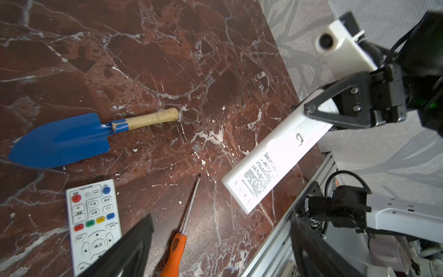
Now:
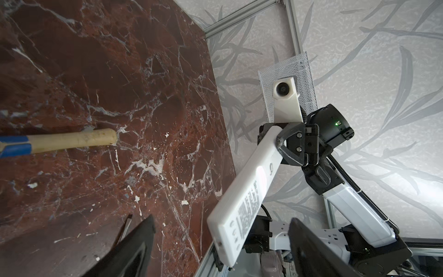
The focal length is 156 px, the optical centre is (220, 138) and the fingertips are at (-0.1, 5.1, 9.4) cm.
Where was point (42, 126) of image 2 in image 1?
[133, 112]
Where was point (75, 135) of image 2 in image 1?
[150, 115]
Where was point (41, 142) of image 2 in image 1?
[132, 121]
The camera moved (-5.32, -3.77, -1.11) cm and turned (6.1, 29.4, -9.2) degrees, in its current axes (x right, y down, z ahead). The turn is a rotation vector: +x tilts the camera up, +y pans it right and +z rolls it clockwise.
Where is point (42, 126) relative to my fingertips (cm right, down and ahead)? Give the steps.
Same point in image 1: (133, 112)
Lens distortion: small
Corrected for the turn = (133, 112) rotated by (-6.1, -29.4, 9.2) degrees = (-19, 87)
Shift in x = -19 - 42 = -61 px
Pixels from centre = -19 - 220 = -239 px
Depth = (focal length * move right - pixels from centre * move ahead) / shift = (156 * (-5.32) - (-239) * (-1.11)) / (-61) = (-829.92 - 265.29) / (-61) = -1095.21 / (-61) = 18.0 cm
Right of the camera ≈ -20.7 cm
Down from the camera ≈ -1.3 cm
From the fingertips = (right, down, depth) - fingertips = (-20.7, -1.3, 18.0) - (-0.1, 5.1, 9.4) = (-20.6, -6.4, 8.6) cm
Would the fingertips close on that exact spot? no
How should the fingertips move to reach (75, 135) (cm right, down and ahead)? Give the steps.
Same point in image 1: (150, 115)
Lens distortion: small
Corrected for the turn = (150, 115) rotated by (-6.1, -29.4, 9.2) degrees = (20, 100)
Shift in x = 20 - 75 = -55 px
Pixels from centre = 20 - 220 = -200 px
Depth = (focal length * move right - pixels from centre * move ahead) / shift = (156 * (-5.32) - (-200) * (-1.11)) / (-55) = (-829.92 - 222) / (-55) = -1051.92 / (-55) = 19.1 cm
Right of the camera ≈ -17.9 cm
Down from the camera ≈ -0.3 cm
From the fingertips = (right, down, depth) - fingertips = (-17.9, -0.3, 19.1) - (-0.1, 5.1, 9.4) = (-17.8, -5.4, 9.7) cm
Would the fingertips close on that exact spot? no
